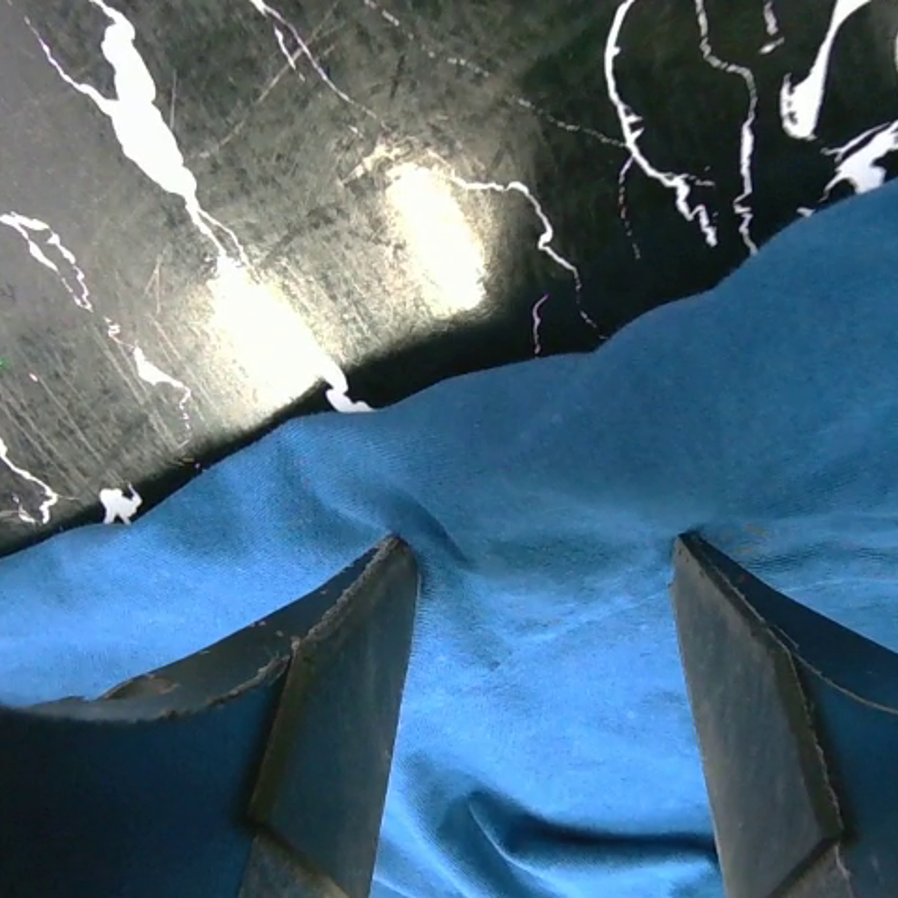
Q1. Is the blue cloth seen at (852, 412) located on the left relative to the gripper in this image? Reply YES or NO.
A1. NO

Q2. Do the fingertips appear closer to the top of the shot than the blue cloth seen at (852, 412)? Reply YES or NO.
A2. NO

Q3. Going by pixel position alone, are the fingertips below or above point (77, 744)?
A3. above

